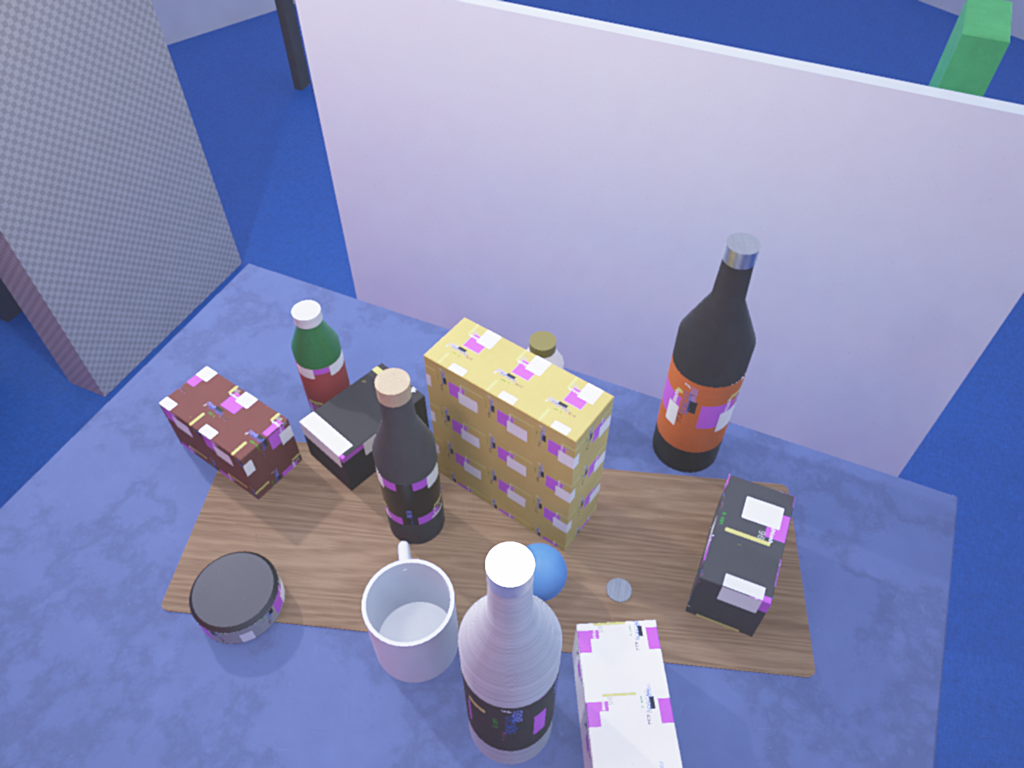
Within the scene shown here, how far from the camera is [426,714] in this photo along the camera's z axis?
2.328 feet

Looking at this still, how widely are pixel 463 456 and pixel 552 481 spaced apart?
0.12m

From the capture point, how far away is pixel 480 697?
1.873ft

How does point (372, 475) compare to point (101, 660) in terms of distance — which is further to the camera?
point (372, 475)

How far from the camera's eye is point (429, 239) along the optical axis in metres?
1.27

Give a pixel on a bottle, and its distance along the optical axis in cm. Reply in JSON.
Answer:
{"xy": [510, 660], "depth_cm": 52.8}

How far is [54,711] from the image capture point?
711 millimetres

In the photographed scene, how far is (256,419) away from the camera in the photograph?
83.1 cm

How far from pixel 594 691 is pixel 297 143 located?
251.1 cm

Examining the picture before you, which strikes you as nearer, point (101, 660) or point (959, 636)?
point (101, 660)

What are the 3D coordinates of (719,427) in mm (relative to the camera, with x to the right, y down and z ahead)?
(221, 46, 825)

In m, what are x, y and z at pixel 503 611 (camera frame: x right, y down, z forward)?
(-0.005, 0.146, 0.496)

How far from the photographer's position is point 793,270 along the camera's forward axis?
1.02 metres

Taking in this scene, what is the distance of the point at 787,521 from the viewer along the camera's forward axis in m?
0.75

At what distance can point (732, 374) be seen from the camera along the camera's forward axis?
0.76m

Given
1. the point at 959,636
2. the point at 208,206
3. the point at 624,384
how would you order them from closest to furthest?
the point at 624,384
the point at 959,636
the point at 208,206

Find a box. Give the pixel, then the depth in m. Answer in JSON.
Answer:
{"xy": [232, 431], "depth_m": 0.821}

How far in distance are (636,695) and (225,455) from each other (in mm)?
479

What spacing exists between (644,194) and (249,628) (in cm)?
71.2
